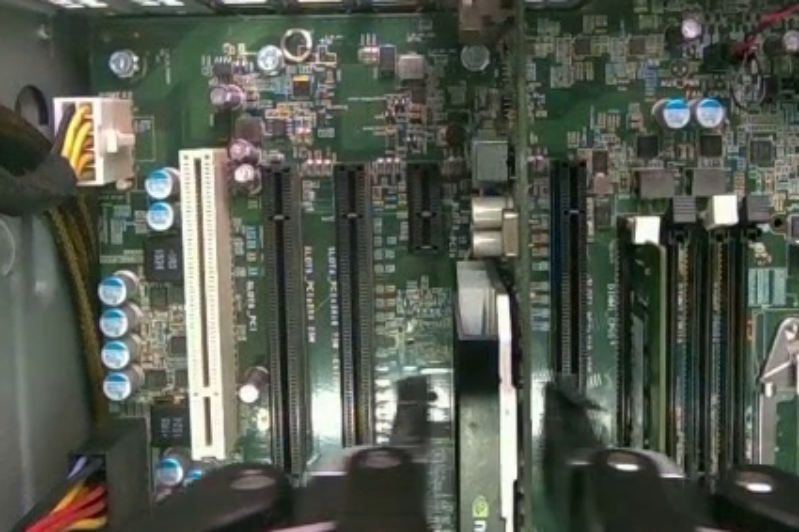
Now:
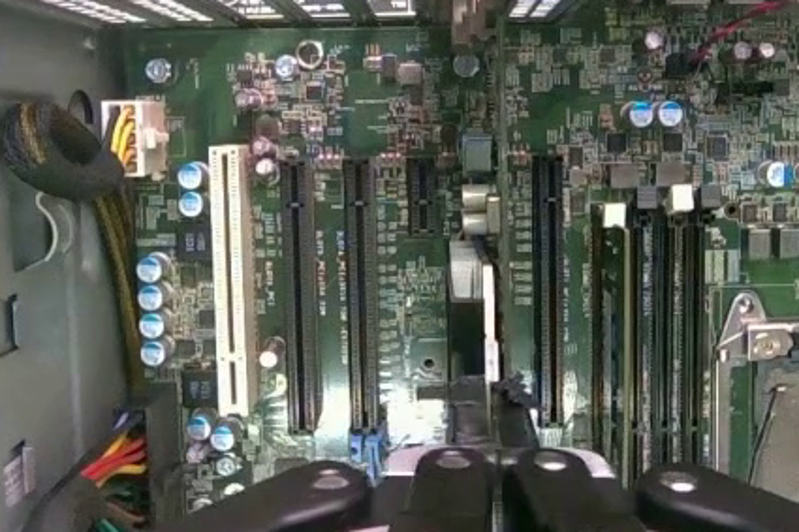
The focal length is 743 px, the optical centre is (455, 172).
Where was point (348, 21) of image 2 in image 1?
[341, 7]
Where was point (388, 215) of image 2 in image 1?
[386, 228]
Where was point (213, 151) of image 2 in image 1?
[184, 155]
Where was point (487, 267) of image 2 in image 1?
[502, 293]
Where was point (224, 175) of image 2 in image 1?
[197, 183]
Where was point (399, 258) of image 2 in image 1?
[399, 277]
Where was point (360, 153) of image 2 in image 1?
[353, 157]
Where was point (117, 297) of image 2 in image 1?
[78, 323]
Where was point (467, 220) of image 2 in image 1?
[478, 238]
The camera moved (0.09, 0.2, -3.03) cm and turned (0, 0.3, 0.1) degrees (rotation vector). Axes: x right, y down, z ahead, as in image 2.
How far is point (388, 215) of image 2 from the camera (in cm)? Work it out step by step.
Same point in image 1: (386, 228)
Lens distortion: small
Without the rotation = (386, 228) rotated by (0, -0.3, -0.1) degrees = (382, 228)
Parallax in y = 228 − 215 = 13 px
Pixels from centre = 228 − 172 = 56 px
Depth = (focal length × move down − pixels from centre × move ahead) / parallax = (743 × 0.2 − 56 × (-3.03)) / 13 = (148.6 − (-169.68)) / 13 = 318.28 / 13 = 24.5 cm
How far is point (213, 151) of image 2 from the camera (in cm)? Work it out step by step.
Same point in image 1: (184, 155)
Lens distortion: small
Without the rotation = (184, 155) rotated by (0, -0.3, -0.1) degrees = (180, 155)
Parallax in x = 180 − 213 = -33 px
Pixels from centre = 180 − 455 = -275 px
Depth = (focal length × move right − pixels from centre × move ahead) / parallax = (743 × 0.09 − (-275) × (-3.03)) / (-33) = (66.87 − 833.25) / (-33) = -766.38 / (-33) = 23.2 cm
